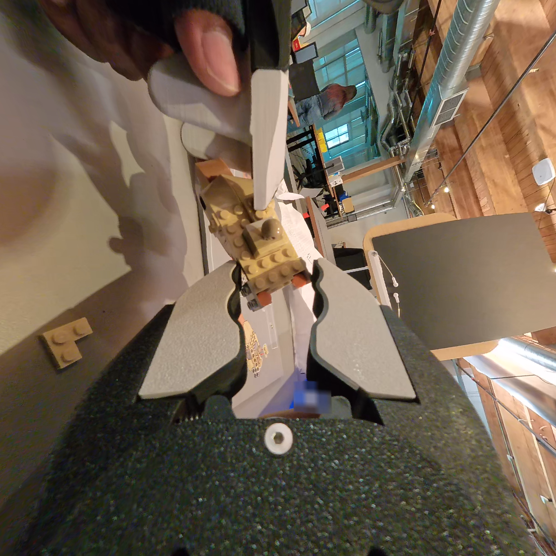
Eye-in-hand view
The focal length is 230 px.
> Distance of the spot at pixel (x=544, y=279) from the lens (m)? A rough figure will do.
The depth is 0.56 m.
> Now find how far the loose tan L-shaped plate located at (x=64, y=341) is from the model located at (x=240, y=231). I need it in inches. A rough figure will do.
Looks like 4 in.
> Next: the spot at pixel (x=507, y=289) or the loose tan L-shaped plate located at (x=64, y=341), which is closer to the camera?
Closer: the loose tan L-shaped plate located at (x=64, y=341)
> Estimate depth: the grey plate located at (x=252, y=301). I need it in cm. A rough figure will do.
It's roughly 13 cm from the lens.
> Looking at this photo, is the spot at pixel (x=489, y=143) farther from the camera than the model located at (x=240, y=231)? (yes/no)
Yes
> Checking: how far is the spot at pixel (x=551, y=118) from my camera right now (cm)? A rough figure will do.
253 cm or so.
